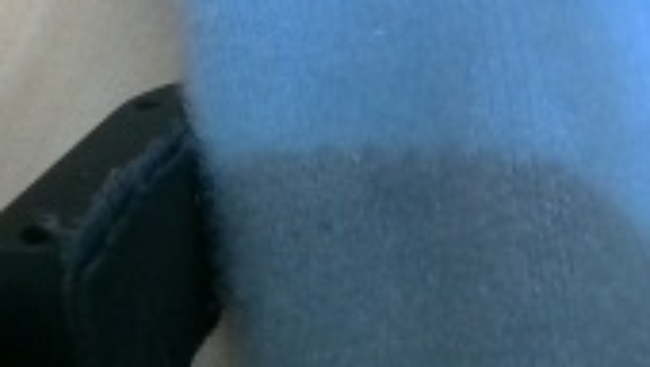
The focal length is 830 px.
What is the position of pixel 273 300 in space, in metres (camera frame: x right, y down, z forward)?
(-0.004, 0.010, 0.080)

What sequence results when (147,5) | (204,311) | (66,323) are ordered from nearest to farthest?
(66,323) → (204,311) → (147,5)

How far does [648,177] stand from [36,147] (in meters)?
0.078

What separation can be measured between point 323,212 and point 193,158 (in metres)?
0.014

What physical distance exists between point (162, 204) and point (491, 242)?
30 millimetres

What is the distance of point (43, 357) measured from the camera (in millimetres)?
70

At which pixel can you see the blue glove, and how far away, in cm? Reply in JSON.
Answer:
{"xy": [495, 55], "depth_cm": 7.9}

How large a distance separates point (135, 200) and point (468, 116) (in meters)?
0.030

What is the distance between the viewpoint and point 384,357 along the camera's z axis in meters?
0.076

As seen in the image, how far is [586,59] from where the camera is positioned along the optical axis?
7.8 cm

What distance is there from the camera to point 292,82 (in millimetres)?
83

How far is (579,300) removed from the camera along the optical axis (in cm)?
7.4

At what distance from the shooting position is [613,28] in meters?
0.078

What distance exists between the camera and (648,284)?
0.073 meters

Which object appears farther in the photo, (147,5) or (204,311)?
(147,5)

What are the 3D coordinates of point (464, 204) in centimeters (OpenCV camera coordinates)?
(1.3, 0.2, 7.7)

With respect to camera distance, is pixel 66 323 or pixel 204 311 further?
pixel 204 311

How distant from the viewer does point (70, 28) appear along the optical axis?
4.65 inches
